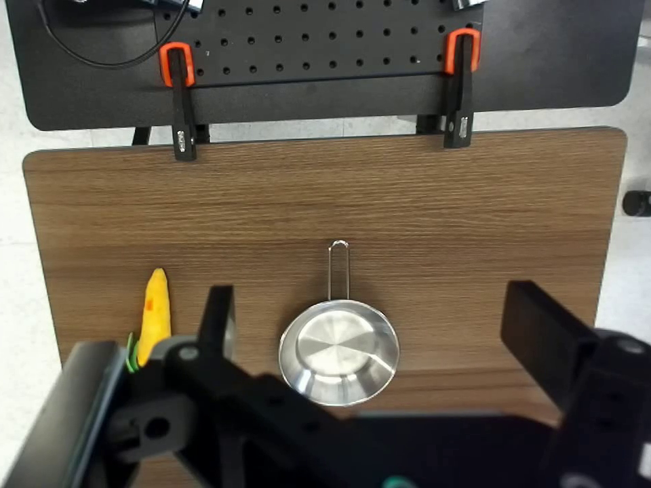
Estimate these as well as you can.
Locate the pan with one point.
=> column 338, row 350
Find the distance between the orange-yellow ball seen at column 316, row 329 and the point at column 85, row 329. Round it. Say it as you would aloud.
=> orange-yellow ball not found
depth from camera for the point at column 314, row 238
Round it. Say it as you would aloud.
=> fifty-four centimetres
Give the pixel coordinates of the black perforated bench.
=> column 312, row 41
